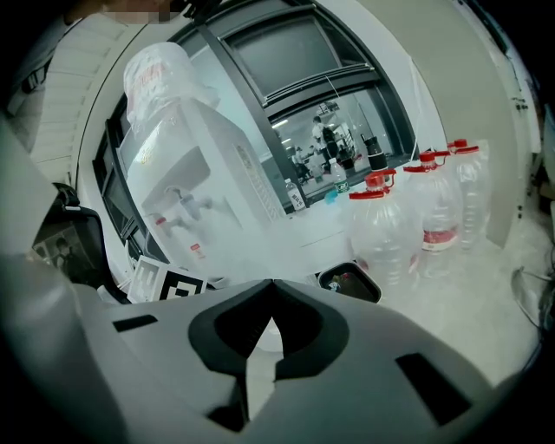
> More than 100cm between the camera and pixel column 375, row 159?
no
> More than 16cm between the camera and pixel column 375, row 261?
yes
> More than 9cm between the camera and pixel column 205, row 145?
yes
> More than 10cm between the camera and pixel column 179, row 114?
yes
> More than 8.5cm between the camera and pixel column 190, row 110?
yes
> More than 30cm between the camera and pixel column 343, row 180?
yes
